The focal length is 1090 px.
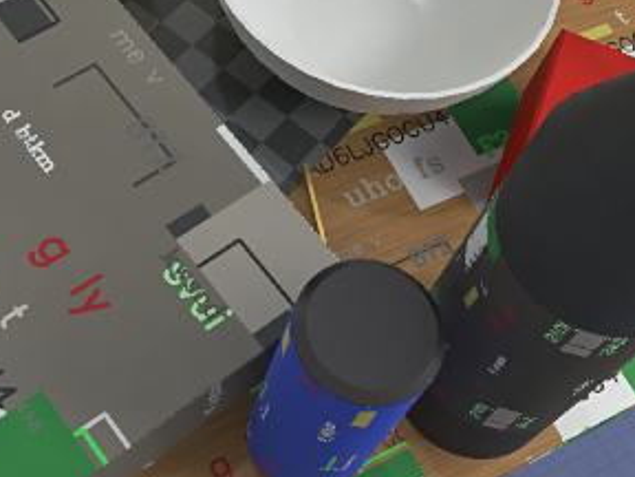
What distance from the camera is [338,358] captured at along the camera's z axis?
1.181ft

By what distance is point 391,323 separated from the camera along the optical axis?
369 millimetres

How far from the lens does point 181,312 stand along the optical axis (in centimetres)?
44.4

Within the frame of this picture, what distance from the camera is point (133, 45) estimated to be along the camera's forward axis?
498mm

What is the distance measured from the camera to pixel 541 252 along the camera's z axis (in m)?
0.35

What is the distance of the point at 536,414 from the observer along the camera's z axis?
0.44 metres
